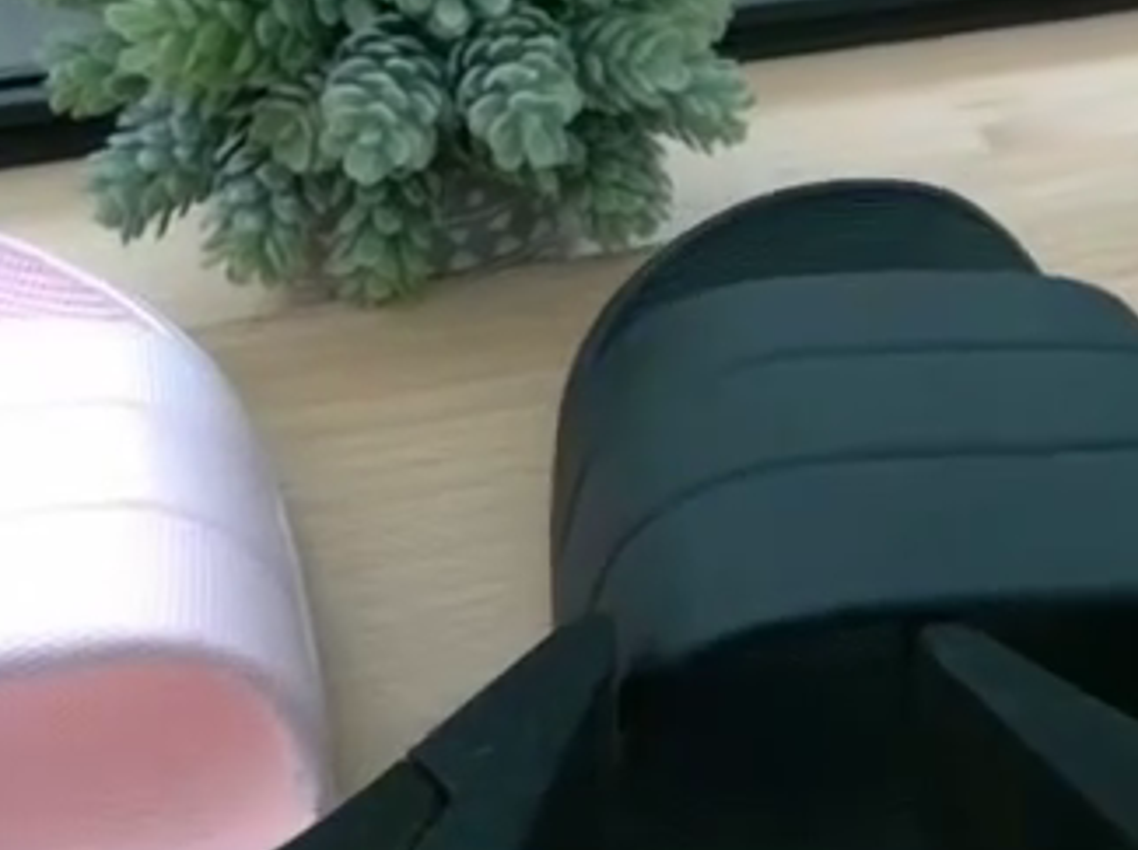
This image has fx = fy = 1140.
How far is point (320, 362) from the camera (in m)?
0.22
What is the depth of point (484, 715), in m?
0.08
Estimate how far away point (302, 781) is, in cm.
13.2
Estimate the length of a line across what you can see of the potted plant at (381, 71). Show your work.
Physical span: about 13.2 cm
Edge pixels: (47, 71), (737, 71)
Span in pixels = 737 - 47 = 690 px
